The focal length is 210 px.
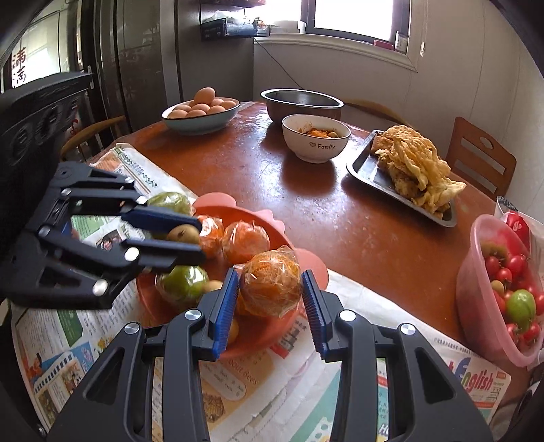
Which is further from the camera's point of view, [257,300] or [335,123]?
[335,123]

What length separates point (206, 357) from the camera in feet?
0.214

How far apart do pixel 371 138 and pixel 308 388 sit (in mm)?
461

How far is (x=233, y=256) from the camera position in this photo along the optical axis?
163 millimetres

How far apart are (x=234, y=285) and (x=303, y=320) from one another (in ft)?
0.271

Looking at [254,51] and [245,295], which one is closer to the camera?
[245,295]

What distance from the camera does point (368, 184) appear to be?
10.59 inches

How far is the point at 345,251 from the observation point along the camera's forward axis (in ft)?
0.699

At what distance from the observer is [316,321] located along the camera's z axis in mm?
83

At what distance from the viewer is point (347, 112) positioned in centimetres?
97.1

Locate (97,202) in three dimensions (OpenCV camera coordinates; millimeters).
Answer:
(-122, -15, 110)

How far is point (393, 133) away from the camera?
0.930ft

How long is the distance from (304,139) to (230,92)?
3.095 feet

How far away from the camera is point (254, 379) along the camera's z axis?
0.409 feet

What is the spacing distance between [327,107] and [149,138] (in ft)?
1.342

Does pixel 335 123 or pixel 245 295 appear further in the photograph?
pixel 335 123

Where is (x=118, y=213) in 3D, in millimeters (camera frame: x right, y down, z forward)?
(-112, -8, 126)

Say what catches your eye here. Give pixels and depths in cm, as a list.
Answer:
- plastic-wrapped orange [272,284]: 10.6 cm
- orange plastic bowl [146,299]: 14.2 cm
- white bowl [316,139]: 27.4 cm
